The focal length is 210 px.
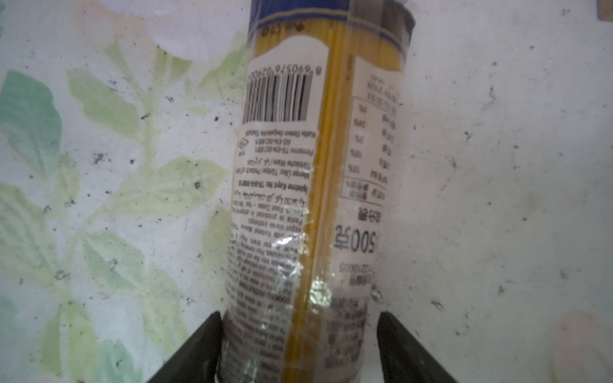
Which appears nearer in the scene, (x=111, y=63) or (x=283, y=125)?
(x=283, y=125)

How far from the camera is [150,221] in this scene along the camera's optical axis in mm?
110

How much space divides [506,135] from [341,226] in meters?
0.110

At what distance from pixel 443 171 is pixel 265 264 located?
102 millimetres

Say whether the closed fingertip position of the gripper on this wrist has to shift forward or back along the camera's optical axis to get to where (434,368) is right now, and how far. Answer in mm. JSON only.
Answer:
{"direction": "back", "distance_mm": 31}

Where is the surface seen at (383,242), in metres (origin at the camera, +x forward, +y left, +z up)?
(0.112, -0.043, -0.020)

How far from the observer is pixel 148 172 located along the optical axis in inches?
4.35

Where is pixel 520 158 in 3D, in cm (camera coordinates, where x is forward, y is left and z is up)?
(11.5, -11.8, 2.2)

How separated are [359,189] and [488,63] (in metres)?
0.109

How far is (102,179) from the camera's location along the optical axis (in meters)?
0.110

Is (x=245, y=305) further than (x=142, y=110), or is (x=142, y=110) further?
(x=142, y=110)

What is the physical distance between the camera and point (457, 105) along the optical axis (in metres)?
0.115

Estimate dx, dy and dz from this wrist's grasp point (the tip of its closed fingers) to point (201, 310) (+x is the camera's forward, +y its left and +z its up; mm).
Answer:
(14, 49, -1)

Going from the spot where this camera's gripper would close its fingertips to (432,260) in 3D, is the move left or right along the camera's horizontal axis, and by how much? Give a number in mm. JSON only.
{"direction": "right", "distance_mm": 70}

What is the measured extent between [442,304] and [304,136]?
0.107m

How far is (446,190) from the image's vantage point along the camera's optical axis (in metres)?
0.113

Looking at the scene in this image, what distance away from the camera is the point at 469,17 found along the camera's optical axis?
0.117 m

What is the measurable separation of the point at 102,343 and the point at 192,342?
7.0cm

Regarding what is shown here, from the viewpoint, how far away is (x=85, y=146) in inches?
4.34

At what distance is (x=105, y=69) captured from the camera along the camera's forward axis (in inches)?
4.40

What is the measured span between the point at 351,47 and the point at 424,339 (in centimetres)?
13.2

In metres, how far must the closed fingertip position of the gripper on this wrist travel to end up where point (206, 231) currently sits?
0.062

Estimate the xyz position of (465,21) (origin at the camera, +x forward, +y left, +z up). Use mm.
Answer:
(117, -90, 92)

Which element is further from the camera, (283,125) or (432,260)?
(432,260)

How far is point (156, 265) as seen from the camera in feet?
0.357
